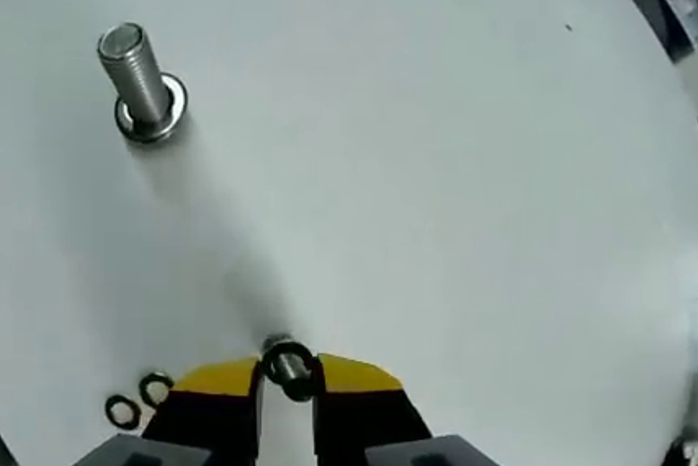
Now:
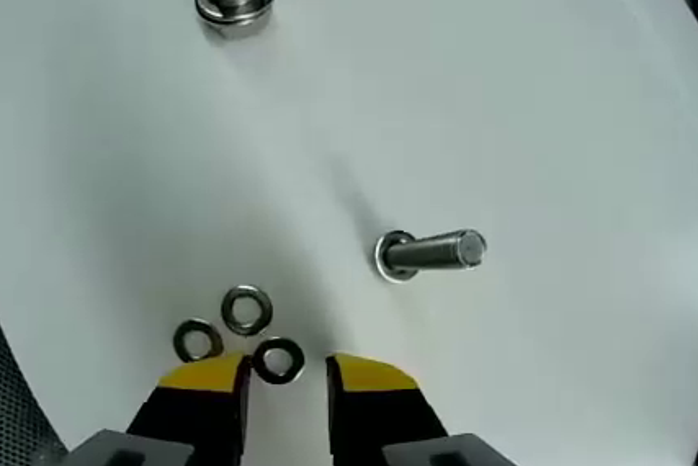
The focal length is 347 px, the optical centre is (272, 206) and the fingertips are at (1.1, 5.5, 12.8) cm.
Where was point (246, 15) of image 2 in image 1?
[157, 132]
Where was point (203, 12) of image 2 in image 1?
[120, 125]
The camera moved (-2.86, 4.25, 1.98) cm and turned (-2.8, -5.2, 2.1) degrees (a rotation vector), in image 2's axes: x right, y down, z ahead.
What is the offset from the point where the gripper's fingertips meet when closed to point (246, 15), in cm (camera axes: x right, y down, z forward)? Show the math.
Match in image 1: (157, 132)
Lens distortion: too large to triangulate
Estimated depth ≈ 13.3 cm
Right of the camera ≈ -1.1 cm
Down from the camera ≈ -8.2 cm
Offset = (right, down, depth) - fingertips = (-1.1, -8.2, 13.3) - (1.1, 5.5, 12.8) = (-2.2, -13.7, 0.5) cm
Between the fingers? no
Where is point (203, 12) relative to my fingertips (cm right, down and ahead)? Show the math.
Match in image 1: (120, 125)
Lens distortion: too large to triangulate
Estimated depth ≈ 13.5 cm
Right of the camera ≈ -3.1 cm
Down from the camera ≈ -8.6 cm
Offset = (right, down, depth) - fingertips = (-3.1, -8.6, 13.5) - (1.1, 5.5, 12.8) = (-4.2, -14.1, 0.7) cm
Between the fingers? no
